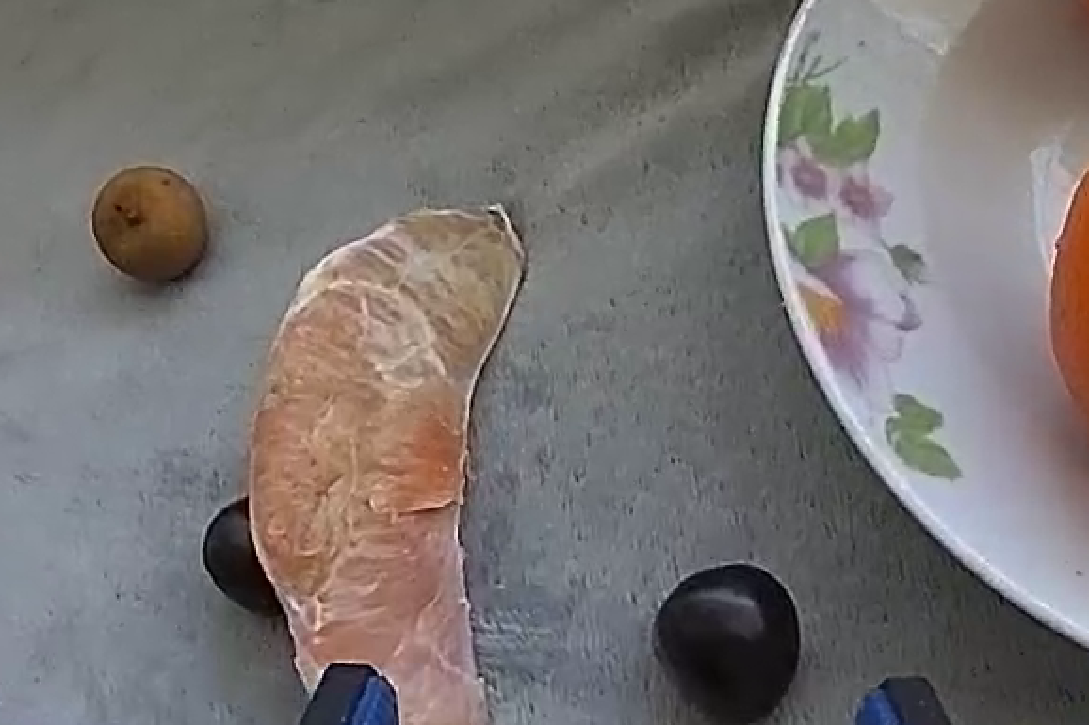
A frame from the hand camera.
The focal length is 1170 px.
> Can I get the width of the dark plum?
2.3 centimetres
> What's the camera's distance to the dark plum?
16.8 centimetres
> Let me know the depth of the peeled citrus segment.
19.6 centimetres
